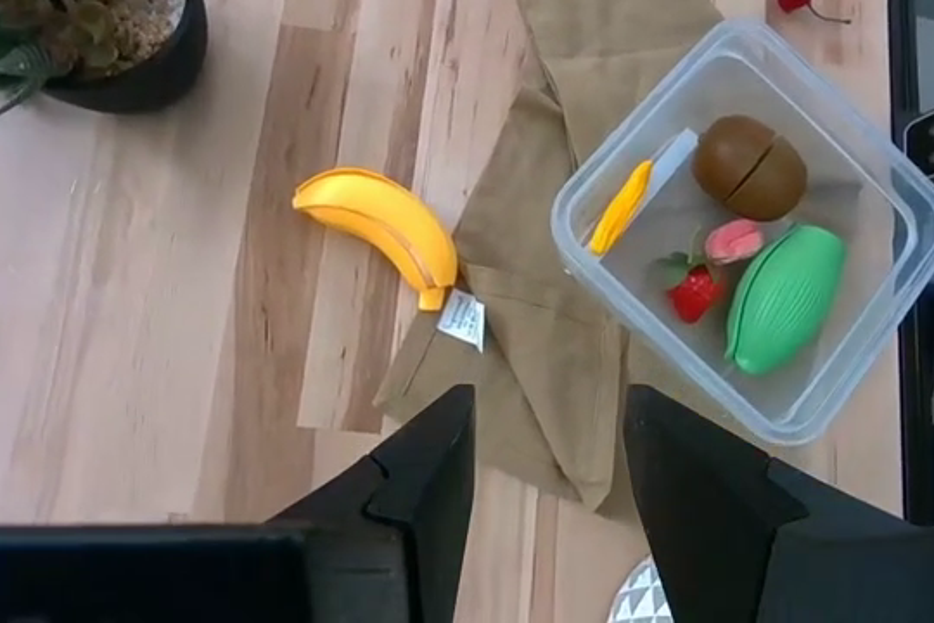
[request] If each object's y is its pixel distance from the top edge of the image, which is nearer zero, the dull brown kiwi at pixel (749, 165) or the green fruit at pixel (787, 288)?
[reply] The dull brown kiwi
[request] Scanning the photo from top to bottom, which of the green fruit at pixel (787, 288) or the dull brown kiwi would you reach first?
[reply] The dull brown kiwi
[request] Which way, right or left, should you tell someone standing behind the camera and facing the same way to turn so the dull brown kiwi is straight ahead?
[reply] Right
